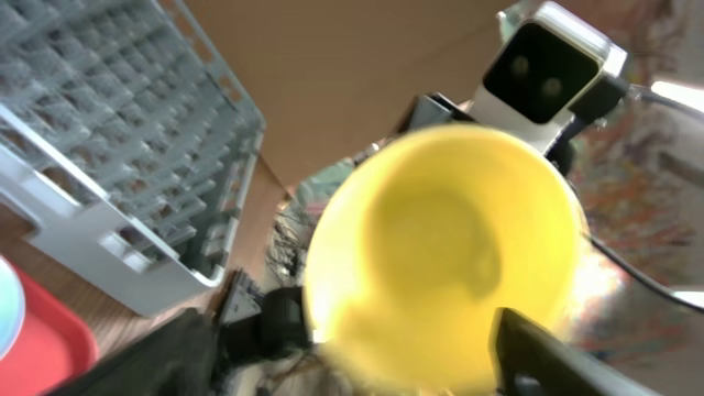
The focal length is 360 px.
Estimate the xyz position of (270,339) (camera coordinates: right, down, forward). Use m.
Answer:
(-0.107, 0.179, 0.455)

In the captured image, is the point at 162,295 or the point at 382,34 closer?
the point at 162,295

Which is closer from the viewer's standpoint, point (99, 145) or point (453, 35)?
point (99, 145)

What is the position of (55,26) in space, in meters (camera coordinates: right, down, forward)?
(-0.386, -0.223, 0.457)

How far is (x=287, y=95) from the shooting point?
875 mm

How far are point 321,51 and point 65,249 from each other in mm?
652

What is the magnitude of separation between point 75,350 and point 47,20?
15.87 inches

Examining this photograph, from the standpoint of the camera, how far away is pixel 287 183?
39.48 inches

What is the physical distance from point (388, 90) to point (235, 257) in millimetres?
539

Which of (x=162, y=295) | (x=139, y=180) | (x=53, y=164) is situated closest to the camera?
(x=53, y=164)

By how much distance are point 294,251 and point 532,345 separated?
284.9 centimetres

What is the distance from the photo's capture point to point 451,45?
2.776ft

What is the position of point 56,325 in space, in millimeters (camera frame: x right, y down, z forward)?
(-284, 120, 337)

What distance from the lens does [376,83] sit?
2.879 ft

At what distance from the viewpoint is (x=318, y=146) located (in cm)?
95.2

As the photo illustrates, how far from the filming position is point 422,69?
0.871 meters

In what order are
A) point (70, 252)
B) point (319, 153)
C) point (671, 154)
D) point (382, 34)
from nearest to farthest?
point (70, 252) < point (382, 34) < point (319, 153) < point (671, 154)

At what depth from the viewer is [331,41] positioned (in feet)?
2.685

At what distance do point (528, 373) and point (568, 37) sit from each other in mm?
142

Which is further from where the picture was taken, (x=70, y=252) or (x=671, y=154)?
(x=671, y=154)

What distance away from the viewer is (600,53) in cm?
15.1

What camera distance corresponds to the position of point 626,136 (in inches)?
98.75

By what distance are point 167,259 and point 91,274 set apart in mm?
82

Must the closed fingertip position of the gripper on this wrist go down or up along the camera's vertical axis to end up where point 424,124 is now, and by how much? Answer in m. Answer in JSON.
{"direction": "up", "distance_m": 0.070}

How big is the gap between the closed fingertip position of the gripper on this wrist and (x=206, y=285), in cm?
36.5

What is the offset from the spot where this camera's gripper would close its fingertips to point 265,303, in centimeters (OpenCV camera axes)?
(-11.8, 10.7, 38.8)

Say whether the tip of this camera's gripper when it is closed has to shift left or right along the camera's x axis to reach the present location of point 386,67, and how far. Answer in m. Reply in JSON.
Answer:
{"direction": "right", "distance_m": 0.081}
